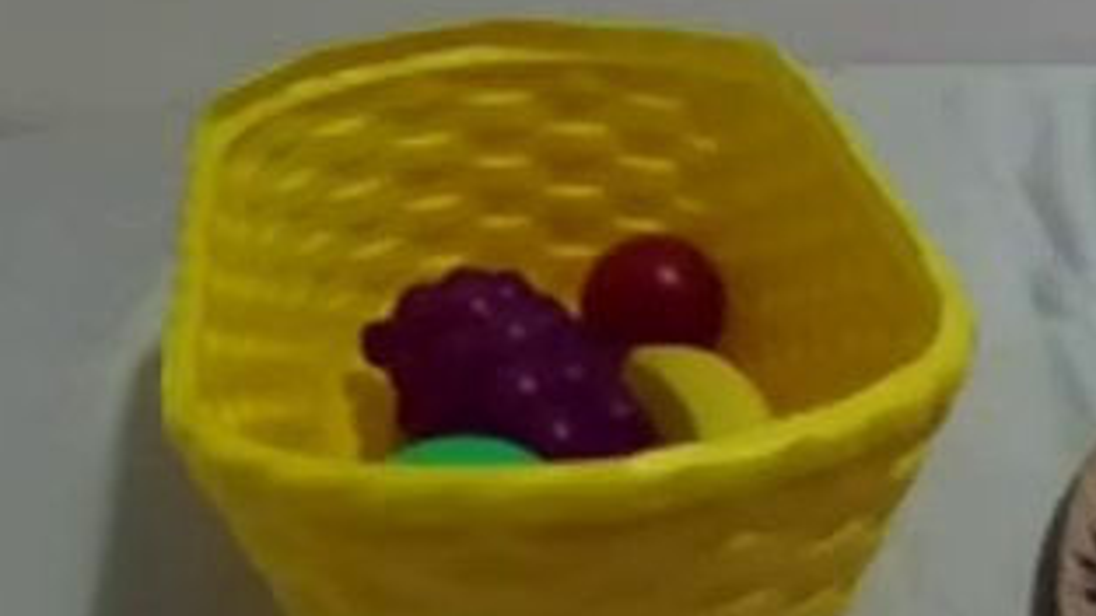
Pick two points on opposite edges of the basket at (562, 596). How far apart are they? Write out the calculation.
Physical size ≈ 18.2 cm
Edges: (162, 390), (957, 390)
Size in the image = 957 - 162 = 795 px
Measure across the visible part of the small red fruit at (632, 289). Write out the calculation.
Physical size ≈ 5.0 cm
Edges: (582, 288), (726, 293)
Size in the image = √((726 - 582)² + (293 - 288)²) = 144 px
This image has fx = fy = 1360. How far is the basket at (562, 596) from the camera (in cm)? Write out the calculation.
Distance from the camera = focal length × physical size / size in the image = 1360 × 18.2 / 795 = 31.1 cm
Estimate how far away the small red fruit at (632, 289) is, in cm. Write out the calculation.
Distance from the camera = focal length × physical size / size in the image = 1360 × 5.0 / 144 = 47.2 cm
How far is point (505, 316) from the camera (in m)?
0.391
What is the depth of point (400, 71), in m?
0.452
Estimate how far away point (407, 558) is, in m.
0.286
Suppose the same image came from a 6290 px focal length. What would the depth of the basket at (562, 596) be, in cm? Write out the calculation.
Distance from the camera = focal length × physical size / size in the image = 6290 × 18.2 / 795 = 144.0 cm
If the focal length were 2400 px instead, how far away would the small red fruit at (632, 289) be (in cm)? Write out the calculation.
Distance from the camera = focal length × physical size / size in the image = 2400 × 5.0 / 144 = 83.3 cm
